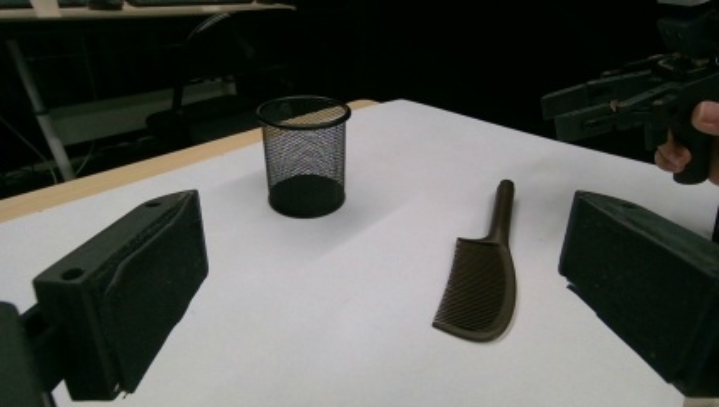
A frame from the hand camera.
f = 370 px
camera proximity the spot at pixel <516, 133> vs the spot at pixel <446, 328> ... spot at pixel <446, 328>
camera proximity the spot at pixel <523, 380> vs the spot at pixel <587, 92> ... spot at pixel <523, 380>
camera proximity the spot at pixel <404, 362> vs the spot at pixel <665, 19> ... spot at pixel <404, 362>
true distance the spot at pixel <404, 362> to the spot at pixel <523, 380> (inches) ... 2.9
